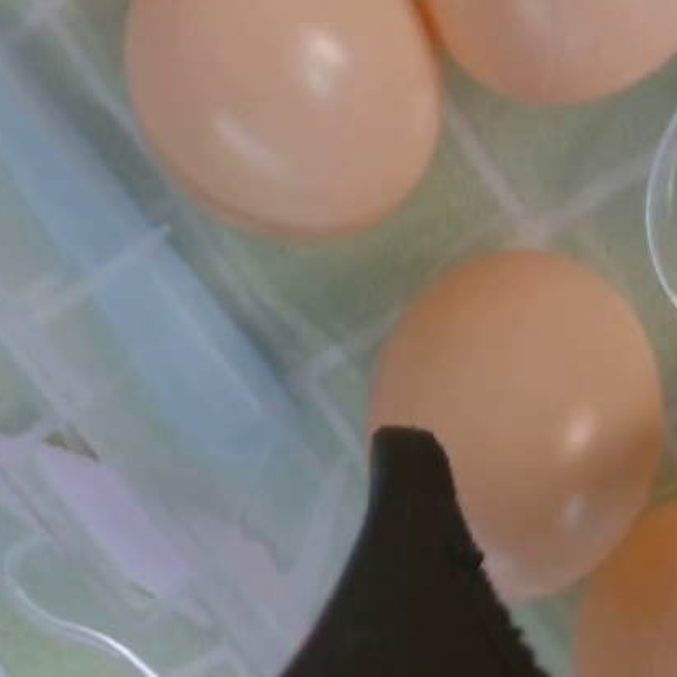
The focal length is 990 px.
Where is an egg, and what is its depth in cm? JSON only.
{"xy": [282, 64], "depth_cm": 11.7}
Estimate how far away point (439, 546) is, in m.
0.085
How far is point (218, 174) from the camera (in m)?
0.127
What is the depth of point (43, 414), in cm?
18.1
